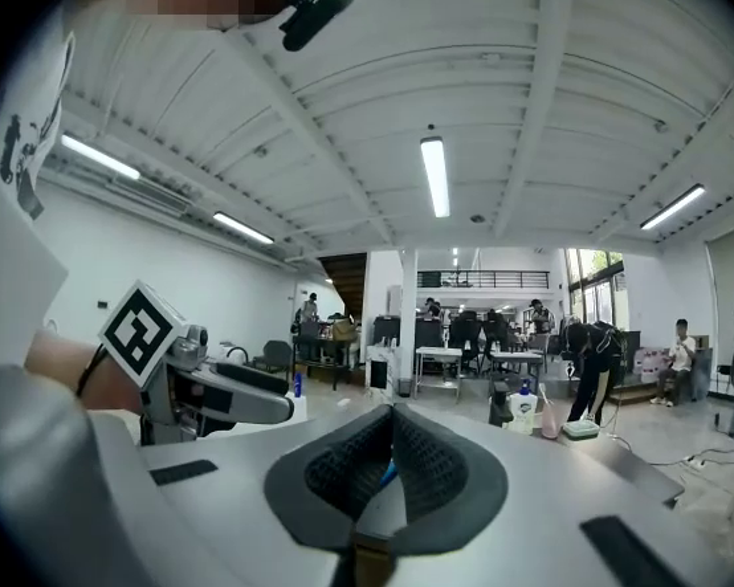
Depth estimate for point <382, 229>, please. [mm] 3565 mm
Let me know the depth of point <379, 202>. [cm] 302.7 cm
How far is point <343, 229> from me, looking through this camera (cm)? 408.7 cm
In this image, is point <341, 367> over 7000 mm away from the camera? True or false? false
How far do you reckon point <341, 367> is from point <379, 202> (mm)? 3128 mm
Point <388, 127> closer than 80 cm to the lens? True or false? false
